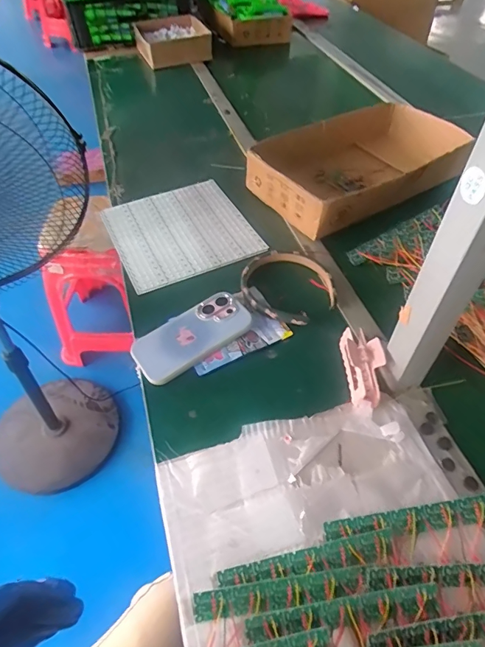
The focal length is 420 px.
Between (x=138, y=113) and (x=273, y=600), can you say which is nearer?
(x=273, y=600)

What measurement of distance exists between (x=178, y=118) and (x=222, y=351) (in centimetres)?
74.4

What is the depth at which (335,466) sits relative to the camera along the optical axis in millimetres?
473

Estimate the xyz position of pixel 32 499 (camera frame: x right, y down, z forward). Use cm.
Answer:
(-56.4, 47.1, 113.7)

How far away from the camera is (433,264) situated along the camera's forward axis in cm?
40.3

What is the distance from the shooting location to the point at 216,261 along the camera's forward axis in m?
0.690

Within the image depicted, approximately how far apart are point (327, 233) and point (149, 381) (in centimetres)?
39.2

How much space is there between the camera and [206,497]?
45.8cm

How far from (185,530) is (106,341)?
3.318ft

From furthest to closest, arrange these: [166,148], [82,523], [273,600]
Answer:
1. [82,523]
2. [166,148]
3. [273,600]

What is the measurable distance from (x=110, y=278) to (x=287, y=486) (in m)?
0.903

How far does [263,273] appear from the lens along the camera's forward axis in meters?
0.672

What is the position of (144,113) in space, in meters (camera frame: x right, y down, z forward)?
(-0.255, -0.548, 1.108)

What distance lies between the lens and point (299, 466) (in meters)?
0.472

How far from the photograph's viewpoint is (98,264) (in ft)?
3.673

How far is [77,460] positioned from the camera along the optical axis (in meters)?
1.192

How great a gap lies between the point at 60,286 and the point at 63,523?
63.1cm

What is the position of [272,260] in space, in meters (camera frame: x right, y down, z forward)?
(0.048, -0.101, 0.677)

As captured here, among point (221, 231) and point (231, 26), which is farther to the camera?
point (231, 26)

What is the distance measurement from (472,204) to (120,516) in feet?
3.464

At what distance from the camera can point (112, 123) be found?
3.318 feet

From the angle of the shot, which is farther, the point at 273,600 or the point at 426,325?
the point at 426,325

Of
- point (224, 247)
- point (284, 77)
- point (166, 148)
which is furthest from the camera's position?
point (284, 77)
